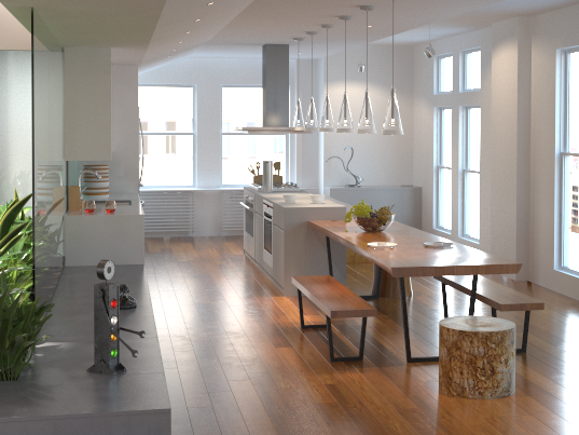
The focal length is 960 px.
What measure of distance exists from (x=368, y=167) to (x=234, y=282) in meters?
4.26

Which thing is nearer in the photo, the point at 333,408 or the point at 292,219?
the point at 333,408

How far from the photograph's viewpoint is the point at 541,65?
9350mm

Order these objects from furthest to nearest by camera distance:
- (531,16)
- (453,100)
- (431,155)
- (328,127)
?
1. (431,155)
2. (453,100)
3. (531,16)
4. (328,127)

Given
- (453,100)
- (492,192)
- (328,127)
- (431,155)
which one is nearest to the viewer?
(328,127)

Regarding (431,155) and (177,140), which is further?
(177,140)

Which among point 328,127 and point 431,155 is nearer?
point 328,127

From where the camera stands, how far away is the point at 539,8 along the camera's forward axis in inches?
348

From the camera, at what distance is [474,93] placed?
11.1 metres

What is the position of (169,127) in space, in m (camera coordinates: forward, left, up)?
(13.62, 1.70, 1.28)

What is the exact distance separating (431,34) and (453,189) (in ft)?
6.44

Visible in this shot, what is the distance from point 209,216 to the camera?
13.7 m

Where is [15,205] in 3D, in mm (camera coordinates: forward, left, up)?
(7250, 2052, 93)

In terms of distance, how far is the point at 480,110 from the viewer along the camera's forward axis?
11.0m

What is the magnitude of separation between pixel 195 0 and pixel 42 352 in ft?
7.10

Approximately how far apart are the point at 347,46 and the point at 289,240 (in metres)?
3.33

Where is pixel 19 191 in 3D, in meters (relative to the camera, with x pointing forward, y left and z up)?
(8.91, 2.48, 0.24)

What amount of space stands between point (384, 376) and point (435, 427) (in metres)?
1.06

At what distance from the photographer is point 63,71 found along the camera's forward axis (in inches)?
324

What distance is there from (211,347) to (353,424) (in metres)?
2.01

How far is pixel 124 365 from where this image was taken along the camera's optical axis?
5.02 m

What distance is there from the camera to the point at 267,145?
13.8m

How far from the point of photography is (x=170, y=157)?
13619mm
